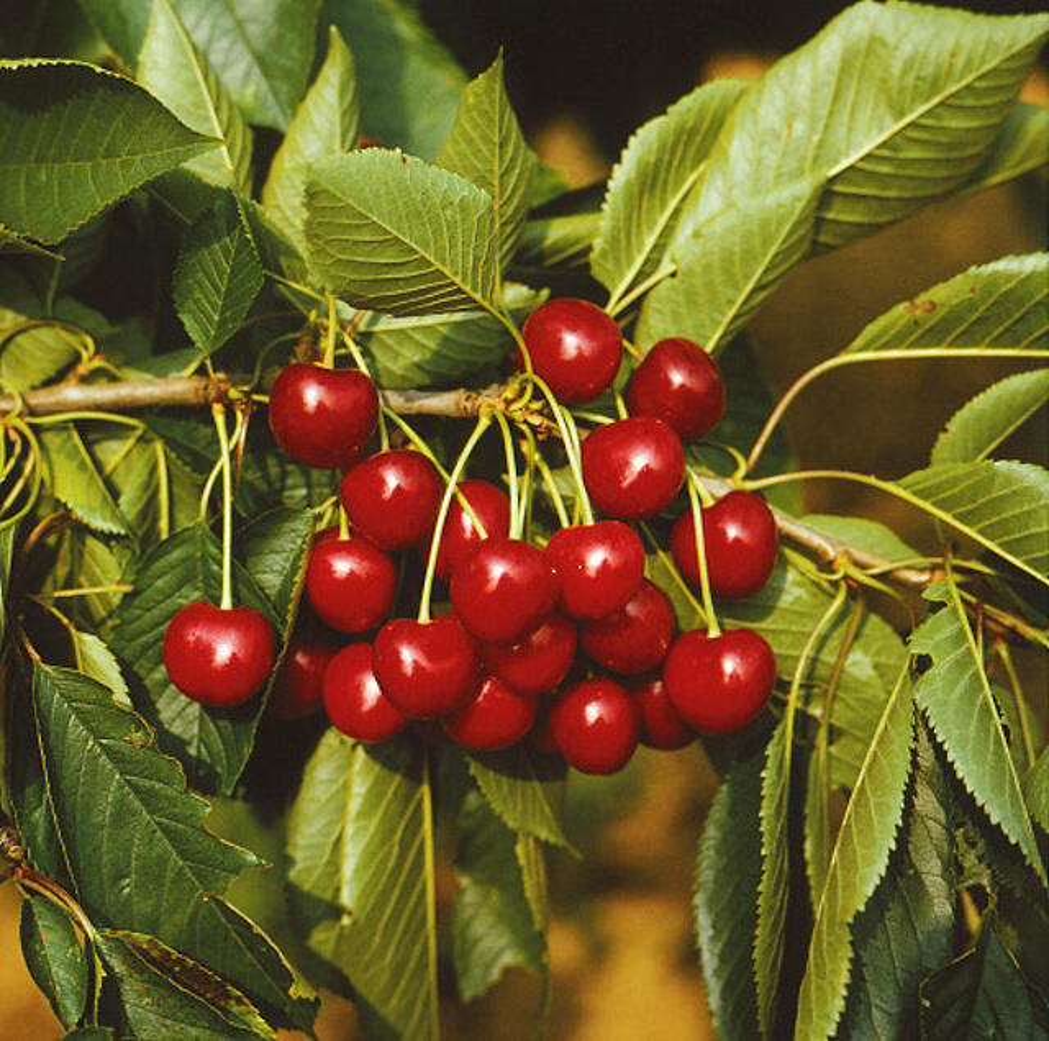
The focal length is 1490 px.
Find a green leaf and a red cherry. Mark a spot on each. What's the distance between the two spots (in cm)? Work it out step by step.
Green leaf: at (971, 720), depth ≈ 28.7 cm
Red cherry: at (218, 653), depth ≈ 28.1 cm
Difference across the image ≈ 14.4 cm
Depth difference = 28.7 - 28.1 = 0.6 cm
Total distance = √(difference across the image² + depth difference²) = √(14.4² + 0.6²) = 14.4 cm
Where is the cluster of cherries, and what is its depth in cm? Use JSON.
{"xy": [508, 579], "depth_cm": 26.9}
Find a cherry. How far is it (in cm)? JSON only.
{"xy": [718, 679], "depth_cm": 29.2}
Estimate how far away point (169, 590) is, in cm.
30.0
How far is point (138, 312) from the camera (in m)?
0.37
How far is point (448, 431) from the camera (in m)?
0.33
